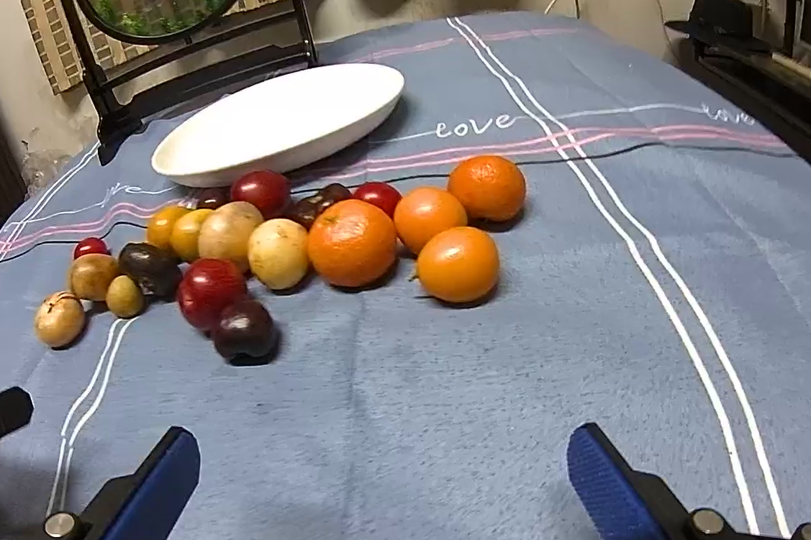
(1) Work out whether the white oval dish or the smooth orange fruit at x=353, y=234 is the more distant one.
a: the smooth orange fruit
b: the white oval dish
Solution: b
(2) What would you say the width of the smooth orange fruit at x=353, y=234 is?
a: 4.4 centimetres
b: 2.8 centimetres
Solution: a
